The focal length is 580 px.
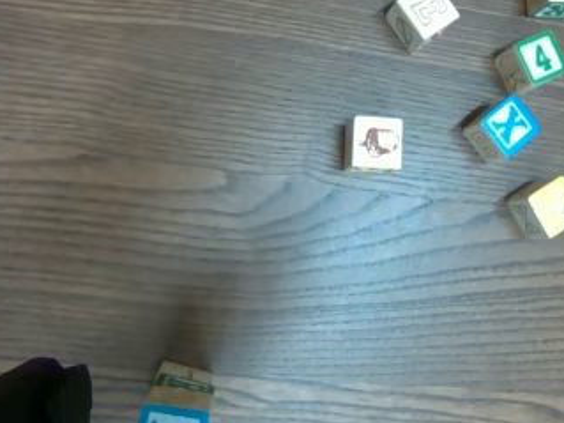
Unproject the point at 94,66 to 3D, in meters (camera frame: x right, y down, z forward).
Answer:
(-0.111, -0.087, 0.357)

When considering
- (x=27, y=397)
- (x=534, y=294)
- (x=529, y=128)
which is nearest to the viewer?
(x=27, y=397)

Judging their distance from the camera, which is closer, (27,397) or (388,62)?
(27,397)

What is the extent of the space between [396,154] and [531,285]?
0.13 m

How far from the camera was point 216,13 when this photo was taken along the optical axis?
365mm

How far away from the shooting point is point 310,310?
1.180 ft

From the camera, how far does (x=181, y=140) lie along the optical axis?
0.36m

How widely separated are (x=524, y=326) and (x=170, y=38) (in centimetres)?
29.5

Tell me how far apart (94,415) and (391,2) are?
314mm

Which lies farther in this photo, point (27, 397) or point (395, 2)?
point (395, 2)

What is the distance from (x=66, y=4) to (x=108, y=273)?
0.16 metres

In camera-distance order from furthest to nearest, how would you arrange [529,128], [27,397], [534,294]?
[534,294]
[529,128]
[27,397]

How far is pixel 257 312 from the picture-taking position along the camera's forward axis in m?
0.36

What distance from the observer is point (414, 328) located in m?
0.36

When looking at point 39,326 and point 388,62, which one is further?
point 388,62

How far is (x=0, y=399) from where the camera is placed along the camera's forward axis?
0.08m

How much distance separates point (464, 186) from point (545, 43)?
106mm

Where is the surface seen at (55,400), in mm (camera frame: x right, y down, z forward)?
(-35, 30, 96)

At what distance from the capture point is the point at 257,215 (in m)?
0.36

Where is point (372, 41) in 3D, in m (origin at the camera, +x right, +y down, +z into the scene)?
(0.060, -0.112, 0.372)

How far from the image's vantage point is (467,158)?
0.37m

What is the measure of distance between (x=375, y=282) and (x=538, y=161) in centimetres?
14.1

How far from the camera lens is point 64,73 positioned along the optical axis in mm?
356
